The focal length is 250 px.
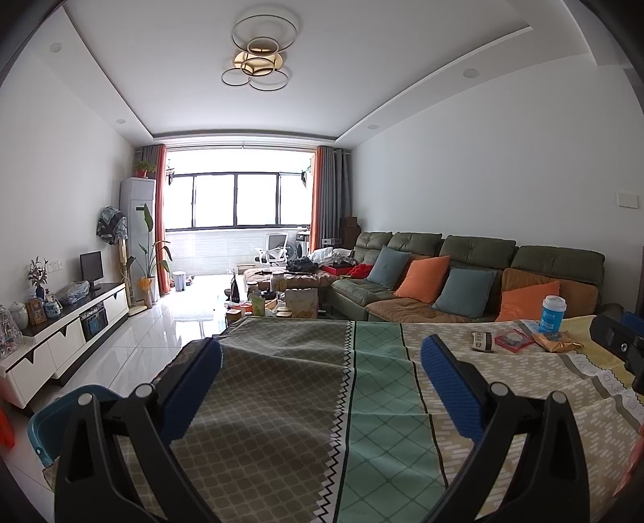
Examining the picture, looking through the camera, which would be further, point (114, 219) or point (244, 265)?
point (244, 265)

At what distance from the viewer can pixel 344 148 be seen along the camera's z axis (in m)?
3.77

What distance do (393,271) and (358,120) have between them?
82.16 inches

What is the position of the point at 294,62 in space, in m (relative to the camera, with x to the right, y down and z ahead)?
(-0.256, -1.753, 1.572)

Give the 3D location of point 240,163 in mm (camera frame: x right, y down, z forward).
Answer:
(-1568, -1968, 4209)

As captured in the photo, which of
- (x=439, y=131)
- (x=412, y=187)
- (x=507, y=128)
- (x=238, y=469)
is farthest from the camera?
(x=412, y=187)

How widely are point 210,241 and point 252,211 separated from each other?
103.4cm

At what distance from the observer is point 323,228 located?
12.424ft

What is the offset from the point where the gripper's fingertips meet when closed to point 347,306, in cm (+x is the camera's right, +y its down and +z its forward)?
(20.2, 29.4, 193.6)

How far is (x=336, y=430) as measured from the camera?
0.20m

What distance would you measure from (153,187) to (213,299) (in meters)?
1.78

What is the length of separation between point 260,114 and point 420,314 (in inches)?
112.18

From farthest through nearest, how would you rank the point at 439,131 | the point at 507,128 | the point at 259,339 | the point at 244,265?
1. the point at 244,265
2. the point at 439,131
3. the point at 507,128
4. the point at 259,339

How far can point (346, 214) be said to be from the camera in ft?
12.77

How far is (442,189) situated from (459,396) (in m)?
2.42

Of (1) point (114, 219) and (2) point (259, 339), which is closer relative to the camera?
(2) point (259, 339)

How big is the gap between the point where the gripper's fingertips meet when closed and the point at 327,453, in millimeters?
128

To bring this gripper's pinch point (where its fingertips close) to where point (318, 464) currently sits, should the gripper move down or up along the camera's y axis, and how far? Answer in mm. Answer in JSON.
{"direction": "down", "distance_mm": 125}

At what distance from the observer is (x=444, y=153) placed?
2.00 meters

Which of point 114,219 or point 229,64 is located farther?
point 114,219

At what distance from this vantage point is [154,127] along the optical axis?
2.32 metres

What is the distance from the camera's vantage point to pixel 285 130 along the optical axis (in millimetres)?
3171

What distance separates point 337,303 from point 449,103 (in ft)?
7.49

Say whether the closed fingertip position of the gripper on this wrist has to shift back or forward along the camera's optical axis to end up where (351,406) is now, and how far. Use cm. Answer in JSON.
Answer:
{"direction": "forward", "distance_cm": 10.9}

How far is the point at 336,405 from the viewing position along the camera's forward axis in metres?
0.24

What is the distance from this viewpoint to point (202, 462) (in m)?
0.14

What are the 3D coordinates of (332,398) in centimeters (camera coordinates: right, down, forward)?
(1.0, 14.9, 25.4)
